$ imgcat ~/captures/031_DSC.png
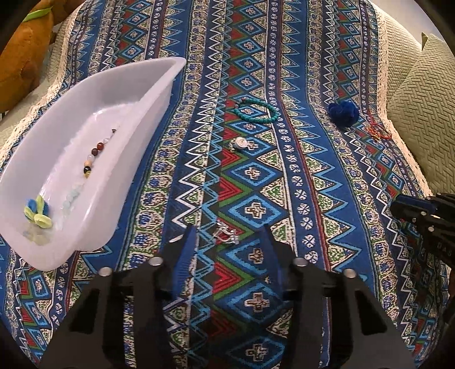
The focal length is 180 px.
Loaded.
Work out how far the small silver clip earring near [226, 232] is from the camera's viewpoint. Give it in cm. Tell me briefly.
12.3 centimeters, roughly.
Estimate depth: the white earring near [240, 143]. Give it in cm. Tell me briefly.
Roughly 17.0 centimeters from the viewpoint.
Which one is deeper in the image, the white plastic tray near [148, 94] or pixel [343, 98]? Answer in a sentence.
Pixel [343, 98] sits farther back.
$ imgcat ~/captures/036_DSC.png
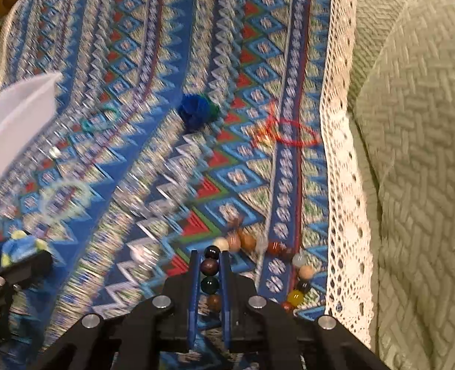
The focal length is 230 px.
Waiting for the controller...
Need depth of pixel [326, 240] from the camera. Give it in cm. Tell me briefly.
Estimated at 15.8 centimeters.
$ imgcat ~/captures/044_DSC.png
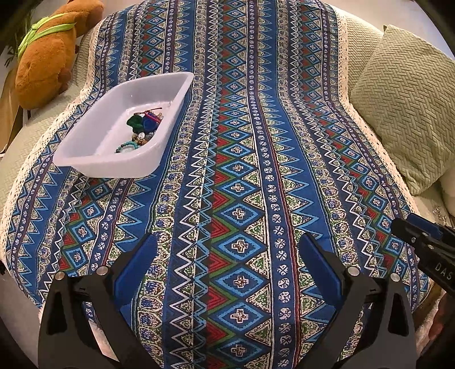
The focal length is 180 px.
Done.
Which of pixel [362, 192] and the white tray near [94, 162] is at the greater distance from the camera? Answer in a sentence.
Pixel [362, 192], it's more distant.
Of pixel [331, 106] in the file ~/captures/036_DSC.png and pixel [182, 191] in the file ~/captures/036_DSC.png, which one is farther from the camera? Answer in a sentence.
The farther one is pixel [331, 106] in the file ~/captures/036_DSC.png.
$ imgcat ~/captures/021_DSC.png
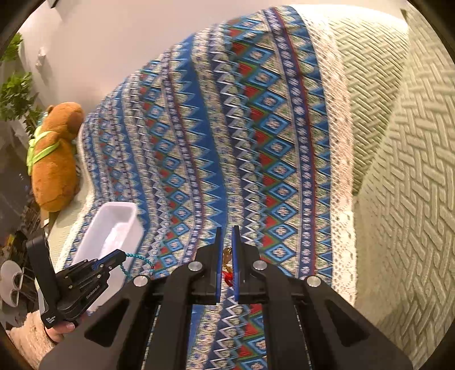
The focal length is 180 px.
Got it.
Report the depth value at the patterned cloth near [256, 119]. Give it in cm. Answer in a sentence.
Its depth is about 24.1 centimeters.
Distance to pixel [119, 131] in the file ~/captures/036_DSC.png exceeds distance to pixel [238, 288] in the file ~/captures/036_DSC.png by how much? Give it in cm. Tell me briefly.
Something like 16.7 centimeters.
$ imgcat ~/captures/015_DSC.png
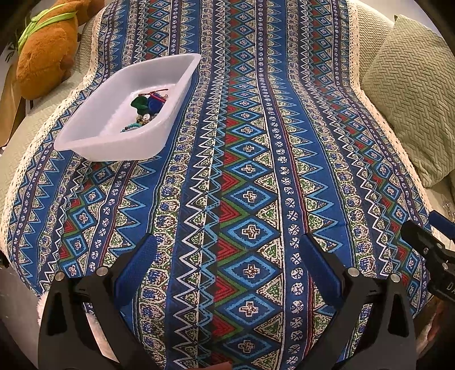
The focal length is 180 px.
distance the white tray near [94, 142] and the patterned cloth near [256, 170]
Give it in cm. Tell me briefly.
Around 18.9 centimeters, point to point.
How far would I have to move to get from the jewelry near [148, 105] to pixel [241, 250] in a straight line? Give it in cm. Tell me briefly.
About 25.4 centimeters apart.
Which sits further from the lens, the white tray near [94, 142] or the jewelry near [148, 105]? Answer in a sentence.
It's the jewelry.
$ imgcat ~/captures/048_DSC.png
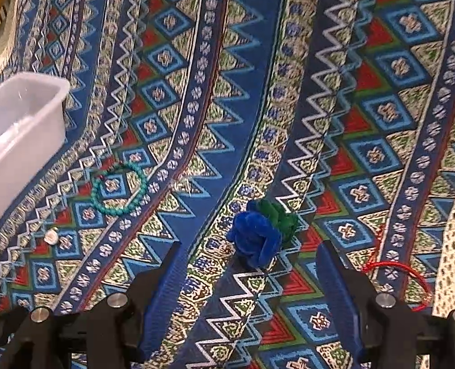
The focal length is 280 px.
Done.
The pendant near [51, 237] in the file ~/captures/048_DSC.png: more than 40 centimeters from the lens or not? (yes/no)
no
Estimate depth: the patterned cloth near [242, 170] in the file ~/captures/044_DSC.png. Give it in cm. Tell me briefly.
Depth: 23.1 centimeters.
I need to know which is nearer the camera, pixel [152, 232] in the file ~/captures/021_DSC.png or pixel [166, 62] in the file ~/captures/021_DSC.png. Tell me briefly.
Pixel [166, 62] in the file ~/captures/021_DSC.png, by the look of it.
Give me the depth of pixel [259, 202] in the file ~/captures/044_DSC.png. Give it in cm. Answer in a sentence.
The depth is 19.8 centimeters.
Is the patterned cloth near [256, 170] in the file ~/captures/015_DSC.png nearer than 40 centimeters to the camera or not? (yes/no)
yes
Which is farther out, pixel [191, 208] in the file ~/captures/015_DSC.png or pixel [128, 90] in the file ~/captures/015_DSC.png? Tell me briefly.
Pixel [128, 90] in the file ~/captures/015_DSC.png, I'd say.
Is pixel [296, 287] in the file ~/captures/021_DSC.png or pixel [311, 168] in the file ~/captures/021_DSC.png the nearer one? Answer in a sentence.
The closer one is pixel [296, 287] in the file ~/captures/021_DSC.png.
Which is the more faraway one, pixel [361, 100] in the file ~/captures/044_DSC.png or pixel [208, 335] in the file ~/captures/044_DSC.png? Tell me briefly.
Pixel [361, 100] in the file ~/captures/044_DSC.png, by depth.
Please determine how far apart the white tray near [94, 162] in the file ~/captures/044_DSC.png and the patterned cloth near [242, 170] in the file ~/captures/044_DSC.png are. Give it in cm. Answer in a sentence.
The distance is about 18.8 centimeters.
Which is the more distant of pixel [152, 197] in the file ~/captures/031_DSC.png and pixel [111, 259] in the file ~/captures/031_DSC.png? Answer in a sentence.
Pixel [152, 197] in the file ~/captures/031_DSC.png is further away.
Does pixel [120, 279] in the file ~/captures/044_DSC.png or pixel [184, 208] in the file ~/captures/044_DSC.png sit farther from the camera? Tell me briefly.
Pixel [184, 208] in the file ~/captures/044_DSC.png, by depth.
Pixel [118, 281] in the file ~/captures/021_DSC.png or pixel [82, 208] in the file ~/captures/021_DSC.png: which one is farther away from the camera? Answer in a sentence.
I think pixel [82, 208] in the file ~/captures/021_DSC.png.
